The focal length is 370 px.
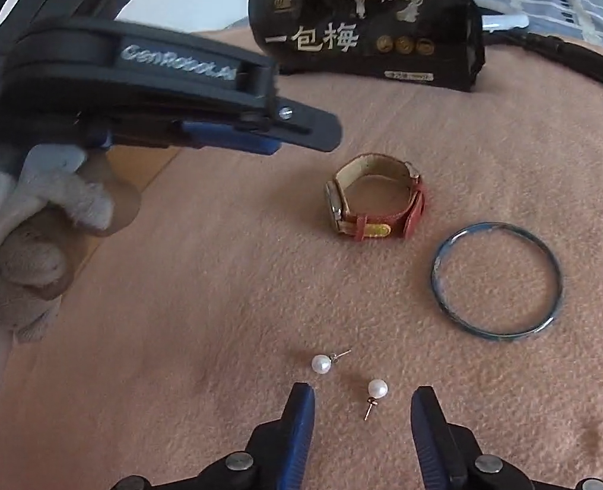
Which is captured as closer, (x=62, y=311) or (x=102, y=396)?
(x=102, y=396)

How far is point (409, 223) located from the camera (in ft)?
0.617

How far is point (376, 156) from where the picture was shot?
22.1 cm

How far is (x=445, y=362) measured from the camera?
5.81 inches

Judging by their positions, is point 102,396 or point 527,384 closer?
point 527,384

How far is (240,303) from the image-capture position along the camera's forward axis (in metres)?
0.201

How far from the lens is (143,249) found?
25.9 cm

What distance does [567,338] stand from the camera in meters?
0.134

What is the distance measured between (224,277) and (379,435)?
4.99 inches

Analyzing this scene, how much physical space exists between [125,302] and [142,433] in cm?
9.5

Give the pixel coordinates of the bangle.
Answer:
(497,280)

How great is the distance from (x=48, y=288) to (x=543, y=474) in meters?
0.213

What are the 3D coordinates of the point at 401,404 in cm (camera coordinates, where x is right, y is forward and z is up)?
(4.2, 14.2, -6.8)

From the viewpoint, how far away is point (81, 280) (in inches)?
10.50

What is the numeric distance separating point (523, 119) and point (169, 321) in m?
0.298

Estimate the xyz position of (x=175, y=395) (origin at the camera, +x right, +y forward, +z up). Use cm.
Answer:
(-7.0, 17.6, -7.7)

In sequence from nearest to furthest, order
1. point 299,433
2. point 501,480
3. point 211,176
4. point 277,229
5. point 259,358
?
point 501,480 → point 299,433 → point 259,358 → point 277,229 → point 211,176

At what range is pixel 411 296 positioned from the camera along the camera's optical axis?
17.3 centimetres
